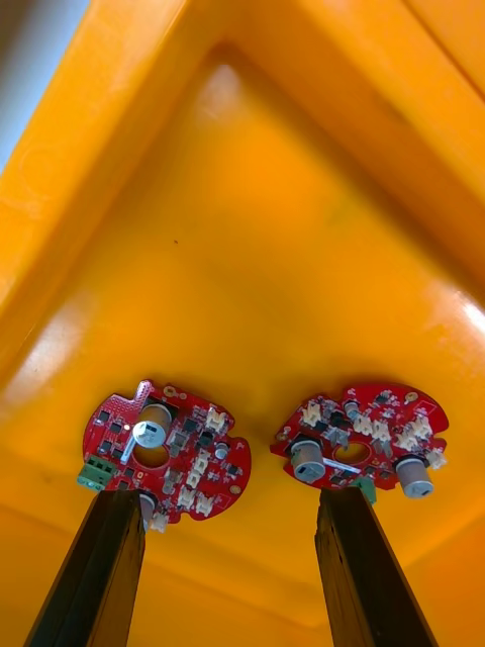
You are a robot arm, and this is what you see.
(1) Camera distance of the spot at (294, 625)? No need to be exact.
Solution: I'd estimate 31 centimeters.
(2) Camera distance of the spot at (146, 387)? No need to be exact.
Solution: I'd estimate 20 centimeters.
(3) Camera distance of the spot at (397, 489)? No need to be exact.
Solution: I'd estimate 25 centimeters.
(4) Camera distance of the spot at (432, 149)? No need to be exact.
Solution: I'd estimate 11 centimeters.
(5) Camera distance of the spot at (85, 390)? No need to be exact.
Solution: I'd estimate 20 centimeters.
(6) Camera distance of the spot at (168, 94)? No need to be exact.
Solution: I'd estimate 14 centimeters.
